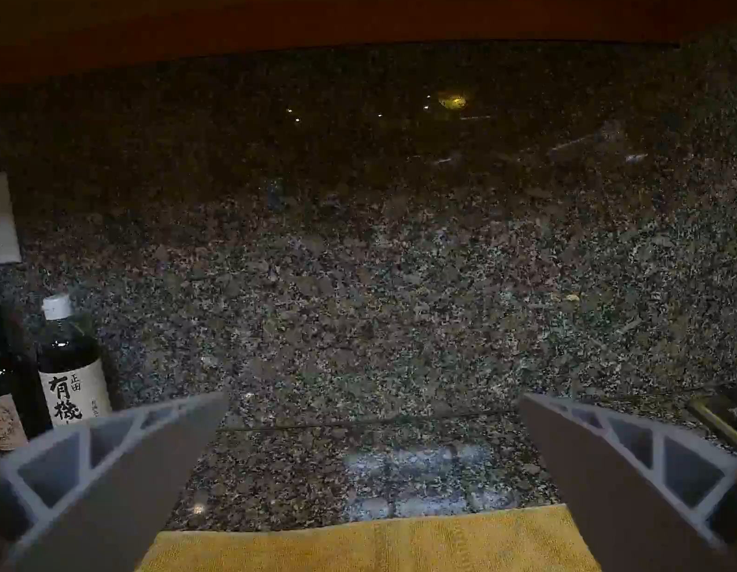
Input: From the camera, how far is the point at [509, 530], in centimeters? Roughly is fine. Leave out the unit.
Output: 38
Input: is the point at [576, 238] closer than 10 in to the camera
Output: no
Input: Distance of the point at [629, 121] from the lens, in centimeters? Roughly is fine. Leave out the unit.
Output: 50
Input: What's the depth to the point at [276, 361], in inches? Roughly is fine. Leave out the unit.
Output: 22
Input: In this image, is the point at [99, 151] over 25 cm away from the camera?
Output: yes
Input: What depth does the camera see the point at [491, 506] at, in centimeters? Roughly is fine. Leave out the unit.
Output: 41
